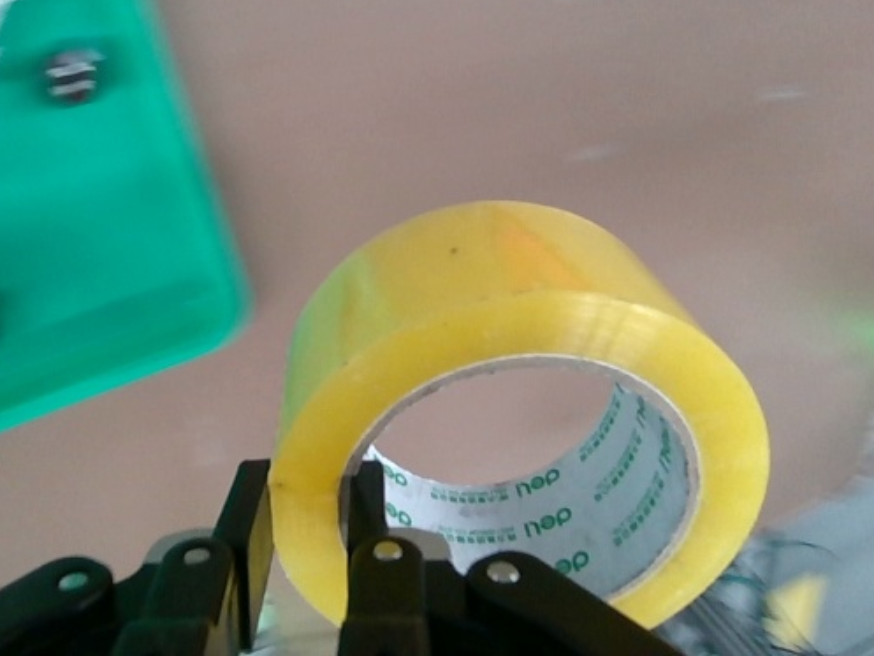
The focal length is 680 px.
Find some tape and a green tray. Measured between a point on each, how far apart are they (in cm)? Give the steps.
Tape: pixel (482, 287), depth ≈ 13.3 cm
Green tray: pixel (69, 217), depth ≈ 43.6 cm
Difference across the image ≈ 20.9 cm
Depth difference = 43.6 − 13.3 = 30.3 cm
Distance = √(difference across the image² + depth difference²) = √(20.9² + 30.3²) = 36.8 cm
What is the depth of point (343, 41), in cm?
45.1
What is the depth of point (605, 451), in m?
0.187
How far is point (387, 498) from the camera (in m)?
0.196
